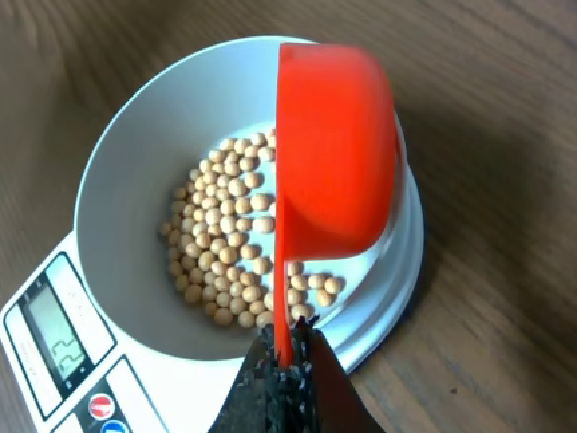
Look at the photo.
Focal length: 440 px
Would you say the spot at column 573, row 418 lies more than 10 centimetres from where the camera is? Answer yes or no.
yes

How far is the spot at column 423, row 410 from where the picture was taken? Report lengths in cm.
18.0 centimetres

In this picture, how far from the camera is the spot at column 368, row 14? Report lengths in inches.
10.4 inches

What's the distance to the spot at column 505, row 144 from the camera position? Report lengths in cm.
21.2 centimetres

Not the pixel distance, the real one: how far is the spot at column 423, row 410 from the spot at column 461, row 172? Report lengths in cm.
11.0 centimetres

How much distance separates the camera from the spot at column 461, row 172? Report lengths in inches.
8.4 inches

